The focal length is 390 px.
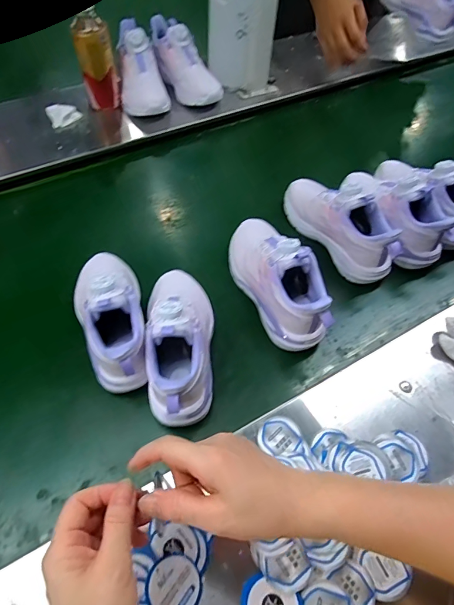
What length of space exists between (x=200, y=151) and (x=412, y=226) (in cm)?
43.2

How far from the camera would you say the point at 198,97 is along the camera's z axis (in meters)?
0.768

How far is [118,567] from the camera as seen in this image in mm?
258

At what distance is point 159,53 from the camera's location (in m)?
0.780

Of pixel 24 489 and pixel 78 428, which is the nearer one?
pixel 24 489

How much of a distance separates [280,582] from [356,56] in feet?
3.116

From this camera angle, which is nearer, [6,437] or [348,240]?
[6,437]

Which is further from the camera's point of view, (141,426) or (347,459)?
(141,426)

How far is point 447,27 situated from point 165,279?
875mm

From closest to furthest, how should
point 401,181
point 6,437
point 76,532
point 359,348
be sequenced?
point 76,532
point 6,437
point 359,348
point 401,181

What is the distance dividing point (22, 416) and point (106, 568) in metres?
0.272

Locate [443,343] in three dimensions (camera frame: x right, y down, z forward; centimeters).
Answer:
(27.5, 5.2, 49.2)

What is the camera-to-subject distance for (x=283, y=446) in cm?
42.1

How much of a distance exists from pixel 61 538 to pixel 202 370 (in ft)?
0.687

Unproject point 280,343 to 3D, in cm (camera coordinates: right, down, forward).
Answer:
(7.1, 5.5, 51.1)

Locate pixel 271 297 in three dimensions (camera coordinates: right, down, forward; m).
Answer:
(0.057, -0.006, 0.493)

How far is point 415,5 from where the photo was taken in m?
0.861

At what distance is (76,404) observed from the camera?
477mm

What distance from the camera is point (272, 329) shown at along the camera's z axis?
0.513m

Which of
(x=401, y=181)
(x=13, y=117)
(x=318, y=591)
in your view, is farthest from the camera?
(x=13, y=117)

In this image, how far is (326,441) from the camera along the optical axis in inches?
16.80

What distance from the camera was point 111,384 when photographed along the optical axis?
0.459 m

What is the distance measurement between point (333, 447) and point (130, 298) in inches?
11.09
